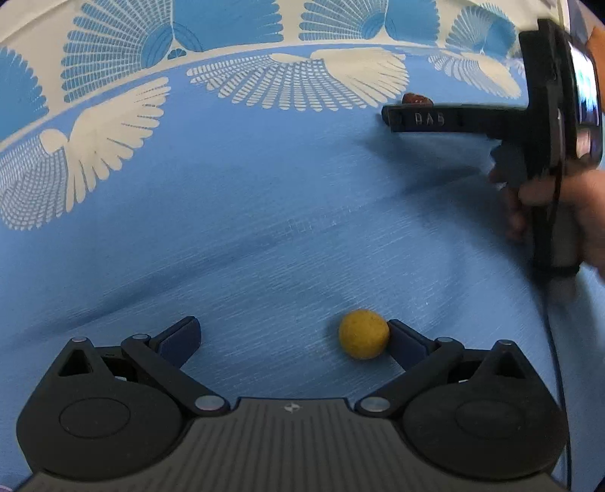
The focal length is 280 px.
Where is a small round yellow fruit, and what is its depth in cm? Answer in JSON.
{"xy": [364, 330], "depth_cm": 12.9}
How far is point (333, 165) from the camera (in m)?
0.199
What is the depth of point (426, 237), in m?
0.170
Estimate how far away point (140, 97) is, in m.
0.241
